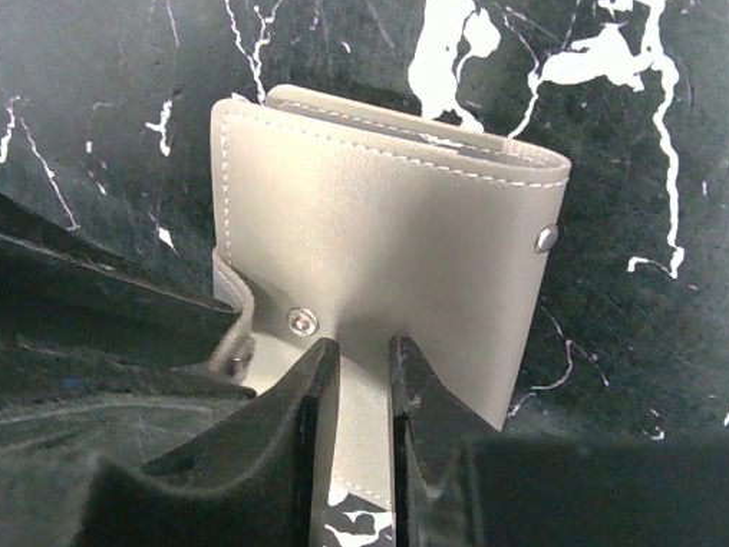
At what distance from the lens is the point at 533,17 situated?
120 mm

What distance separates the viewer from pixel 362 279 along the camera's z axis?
5.73 inches

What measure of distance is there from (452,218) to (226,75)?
7.1 cm

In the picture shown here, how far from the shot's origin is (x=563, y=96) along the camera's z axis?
124 mm

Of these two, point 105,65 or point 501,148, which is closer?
point 501,148

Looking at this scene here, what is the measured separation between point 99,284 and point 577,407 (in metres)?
0.114

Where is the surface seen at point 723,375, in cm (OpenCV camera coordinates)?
(8.0, 2.3, 13.3)

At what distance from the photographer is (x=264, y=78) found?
0.152 meters

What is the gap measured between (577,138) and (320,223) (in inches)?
2.32

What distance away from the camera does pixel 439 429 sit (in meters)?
0.086

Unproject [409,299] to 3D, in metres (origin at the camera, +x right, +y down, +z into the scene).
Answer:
(0.011, 0.006, 0.143)

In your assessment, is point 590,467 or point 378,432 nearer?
point 590,467

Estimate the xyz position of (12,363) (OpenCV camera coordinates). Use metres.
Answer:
(-0.054, 0.014, 0.098)

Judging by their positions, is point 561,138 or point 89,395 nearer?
point 89,395

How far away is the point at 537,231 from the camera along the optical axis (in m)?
0.128

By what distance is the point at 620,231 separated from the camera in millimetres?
130

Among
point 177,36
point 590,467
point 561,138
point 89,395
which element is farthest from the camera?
point 177,36

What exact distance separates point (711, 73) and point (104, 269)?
4.80 inches

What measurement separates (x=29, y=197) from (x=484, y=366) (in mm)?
162

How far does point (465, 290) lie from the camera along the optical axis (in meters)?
0.136

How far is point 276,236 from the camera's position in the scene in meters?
0.151

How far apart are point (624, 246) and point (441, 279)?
0.040 m

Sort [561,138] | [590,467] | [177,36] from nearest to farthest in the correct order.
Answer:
[590,467] → [561,138] → [177,36]
